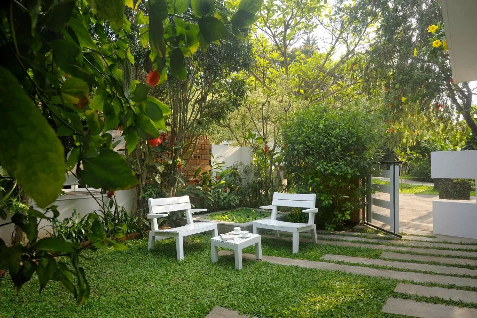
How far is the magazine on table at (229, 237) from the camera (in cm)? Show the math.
Endpoints: (220, 237), (237, 235)
Actual span ≈ 22.7 cm
Span in pixels = √((237 − 220)² + (237 − 235)²) = 17 px
Focal length ≈ 330 px
Depth = focal length × actual span / span in pixels = 330 × 22.7 / 17 = 440.6 cm
